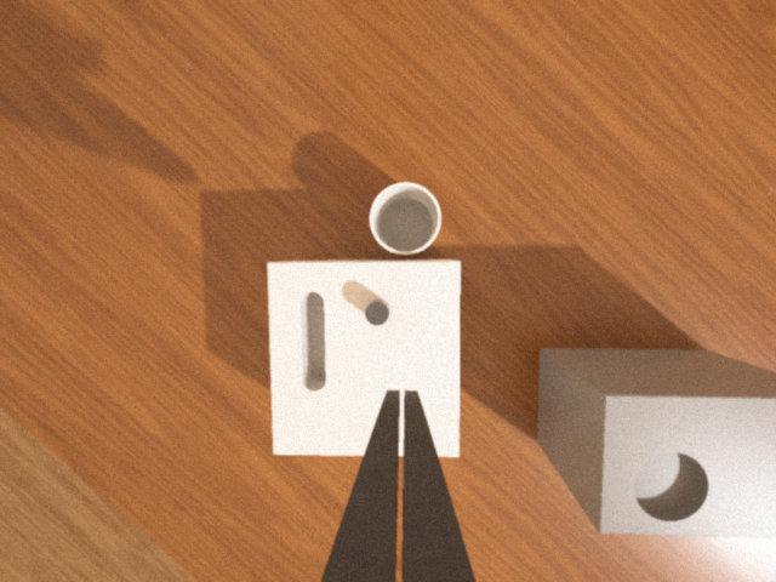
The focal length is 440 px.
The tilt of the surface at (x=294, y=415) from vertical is 90°.
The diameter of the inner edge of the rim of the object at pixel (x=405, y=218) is 2.8 cm.
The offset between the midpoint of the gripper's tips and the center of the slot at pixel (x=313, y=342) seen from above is 3.9 cm.
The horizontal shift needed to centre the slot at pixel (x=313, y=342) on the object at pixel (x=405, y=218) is 6.5 cm.
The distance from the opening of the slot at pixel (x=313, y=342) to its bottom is 1.5 cm.
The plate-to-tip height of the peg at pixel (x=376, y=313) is 1.1 cm.
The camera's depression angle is 85°.
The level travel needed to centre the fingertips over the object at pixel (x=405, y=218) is 5.6 cm.
